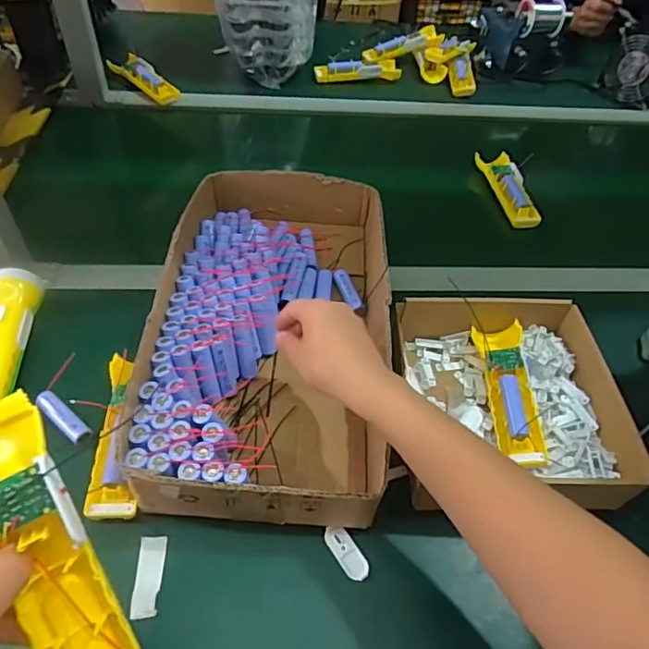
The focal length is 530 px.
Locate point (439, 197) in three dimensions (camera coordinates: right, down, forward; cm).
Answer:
(30.3, -33.5, 140.5)

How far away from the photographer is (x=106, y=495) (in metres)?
0.467

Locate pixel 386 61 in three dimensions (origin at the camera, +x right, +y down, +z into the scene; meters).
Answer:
(0.125, -0.526, 1.066)

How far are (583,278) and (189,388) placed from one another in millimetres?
541

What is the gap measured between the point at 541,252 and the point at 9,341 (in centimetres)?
130.8

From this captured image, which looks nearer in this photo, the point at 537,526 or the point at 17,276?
the point at 537,526

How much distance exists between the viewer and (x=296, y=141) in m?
1.171

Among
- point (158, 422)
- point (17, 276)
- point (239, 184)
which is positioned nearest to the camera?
point (158, 422)

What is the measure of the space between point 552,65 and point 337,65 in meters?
0.446

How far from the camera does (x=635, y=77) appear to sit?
3.323 ft

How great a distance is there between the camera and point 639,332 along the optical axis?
644mm

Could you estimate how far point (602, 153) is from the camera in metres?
1.237

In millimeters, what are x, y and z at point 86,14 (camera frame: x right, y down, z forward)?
(-377, -491, 844)

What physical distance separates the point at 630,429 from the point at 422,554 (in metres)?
0.218

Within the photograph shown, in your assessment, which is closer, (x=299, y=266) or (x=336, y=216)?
(x=299, y=266)

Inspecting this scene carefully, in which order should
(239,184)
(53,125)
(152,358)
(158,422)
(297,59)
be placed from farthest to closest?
(297,59), (53,125), (239,184), (152,358), (158,422)

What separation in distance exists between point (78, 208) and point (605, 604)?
1019 millimetres

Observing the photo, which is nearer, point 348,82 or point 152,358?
point 152,358

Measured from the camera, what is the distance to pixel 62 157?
3.101 ft

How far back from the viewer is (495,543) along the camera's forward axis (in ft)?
1.188

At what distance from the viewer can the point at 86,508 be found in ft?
1.494

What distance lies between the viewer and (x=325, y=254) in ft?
2.202

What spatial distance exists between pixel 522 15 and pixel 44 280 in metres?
0.998
